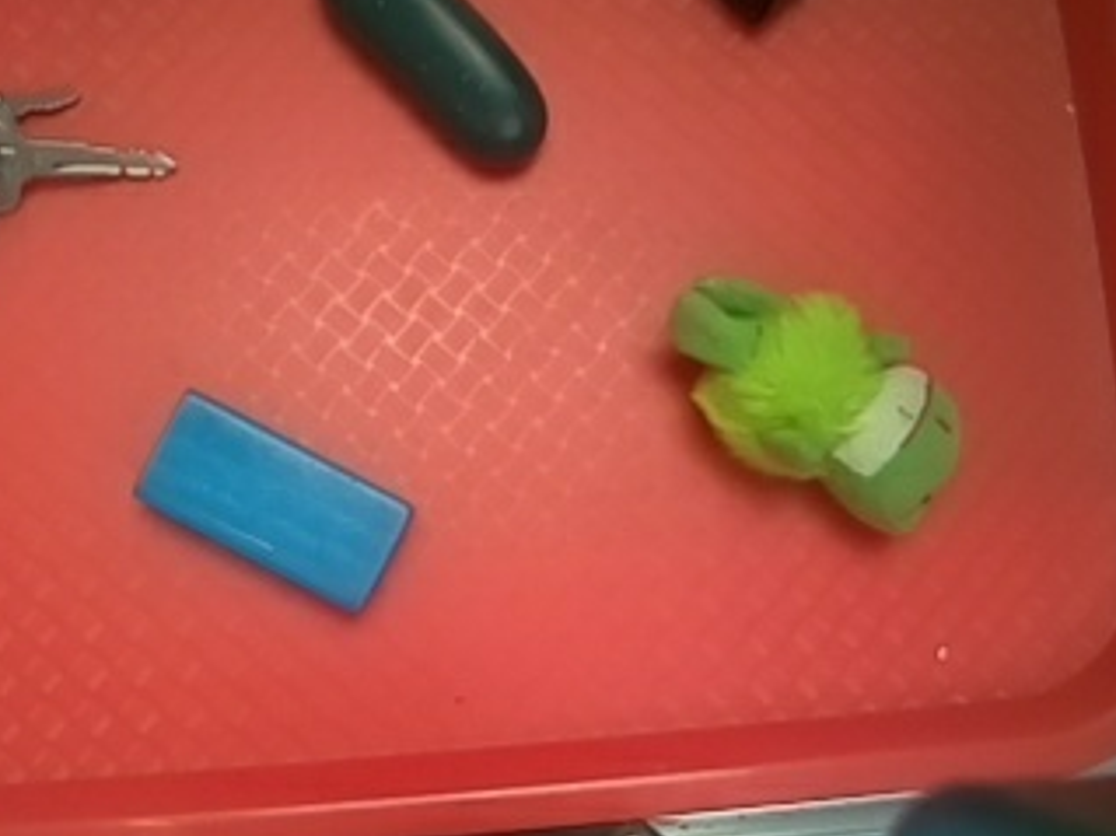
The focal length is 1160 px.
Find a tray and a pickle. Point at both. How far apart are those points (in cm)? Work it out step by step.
Tray: at (547, 676), depth ≈ 29.4 cm
Pickle: at (432, 43), depth ≈ 28.9 cm
Offset in the image plane ≈ 16.3 cm
Depth offset = 29.4 − 28.9 = 0.5 cm
Distance = √(offset in the image plane² + depth offset²) = √(16.3² + 0.5²) = 16.3 cm
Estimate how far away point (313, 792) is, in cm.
28.2
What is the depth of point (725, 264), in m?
0.301
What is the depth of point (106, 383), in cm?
29.7
